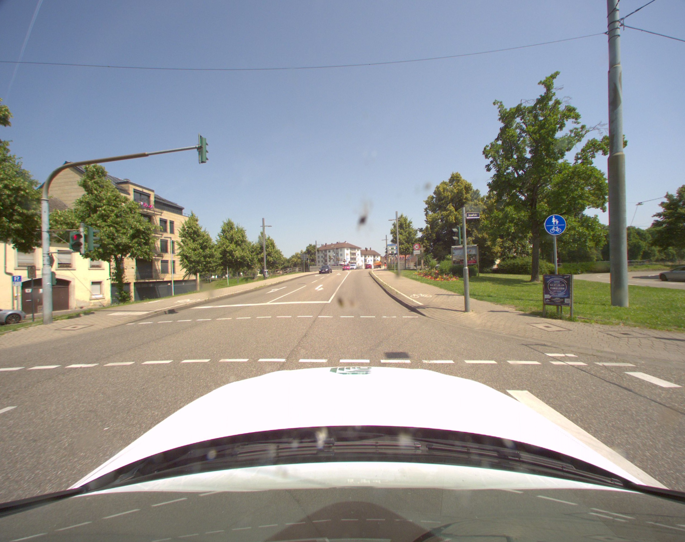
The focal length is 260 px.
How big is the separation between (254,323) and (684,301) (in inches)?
626

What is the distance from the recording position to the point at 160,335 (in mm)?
6953

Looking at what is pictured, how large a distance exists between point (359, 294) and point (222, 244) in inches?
824

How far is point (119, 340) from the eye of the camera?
680cm

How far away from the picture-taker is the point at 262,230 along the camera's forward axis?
104ft

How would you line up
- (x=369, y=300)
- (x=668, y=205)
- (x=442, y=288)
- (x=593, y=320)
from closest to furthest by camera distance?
1. (x=593, y=320)
2. (x=369, y=300)
3. (x=442, y=288)
4. (x=668, y=205)

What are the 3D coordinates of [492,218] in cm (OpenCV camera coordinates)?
(1158, -398, 2049)

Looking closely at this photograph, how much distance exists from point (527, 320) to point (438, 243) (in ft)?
116

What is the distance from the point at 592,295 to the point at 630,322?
7697mm

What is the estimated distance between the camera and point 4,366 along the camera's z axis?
12.6 feet

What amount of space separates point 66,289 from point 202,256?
12.3 meters

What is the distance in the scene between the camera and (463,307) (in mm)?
9074

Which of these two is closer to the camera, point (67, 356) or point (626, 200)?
point (67, 356)

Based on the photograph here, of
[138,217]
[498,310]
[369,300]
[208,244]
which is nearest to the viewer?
[498,310]

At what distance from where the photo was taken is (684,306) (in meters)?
8.41

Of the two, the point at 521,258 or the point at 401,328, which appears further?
the point at 521,258

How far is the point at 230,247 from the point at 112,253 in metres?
13.3

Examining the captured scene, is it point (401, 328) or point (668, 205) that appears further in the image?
point (668, 205)

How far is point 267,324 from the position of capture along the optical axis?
7.58 m

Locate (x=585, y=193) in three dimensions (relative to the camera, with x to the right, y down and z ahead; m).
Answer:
(15.61, -4.89, 16.77)

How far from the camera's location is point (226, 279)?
6461 cm

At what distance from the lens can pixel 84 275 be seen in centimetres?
2422

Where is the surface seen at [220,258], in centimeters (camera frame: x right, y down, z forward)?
(-1504, -128, 3047)
